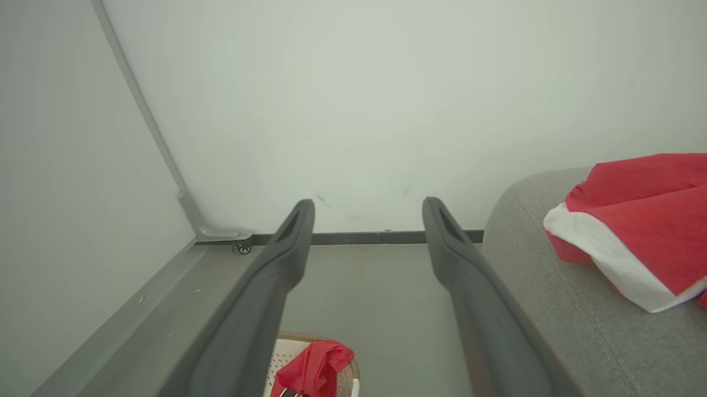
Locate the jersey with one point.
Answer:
(312, 361)

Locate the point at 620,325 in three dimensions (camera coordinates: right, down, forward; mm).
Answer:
(224, 88, 221)

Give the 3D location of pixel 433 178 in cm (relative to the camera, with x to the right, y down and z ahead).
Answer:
(22.2, -11.6, 76.1)

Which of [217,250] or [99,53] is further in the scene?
[217,250]

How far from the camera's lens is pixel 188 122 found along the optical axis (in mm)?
821

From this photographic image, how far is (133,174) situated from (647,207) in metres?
1.077

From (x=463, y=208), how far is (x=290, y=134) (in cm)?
53.8

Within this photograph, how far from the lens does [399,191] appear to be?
80.4 cm

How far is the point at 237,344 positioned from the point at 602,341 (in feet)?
0.973

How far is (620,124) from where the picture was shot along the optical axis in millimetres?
595

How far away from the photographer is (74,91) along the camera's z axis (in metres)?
0.657

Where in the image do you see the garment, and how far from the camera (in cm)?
(640,220), 19.7 cm

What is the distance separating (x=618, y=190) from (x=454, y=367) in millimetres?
454

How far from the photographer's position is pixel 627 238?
0.197 meters

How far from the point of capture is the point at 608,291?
0.801ft

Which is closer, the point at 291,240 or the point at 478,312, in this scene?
the point at 478,312

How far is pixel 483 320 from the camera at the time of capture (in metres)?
0.066

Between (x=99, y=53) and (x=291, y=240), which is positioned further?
(x=99, y=53)

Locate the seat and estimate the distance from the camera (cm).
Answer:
(529,275), 33.4 cm

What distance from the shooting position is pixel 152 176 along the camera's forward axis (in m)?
0.861
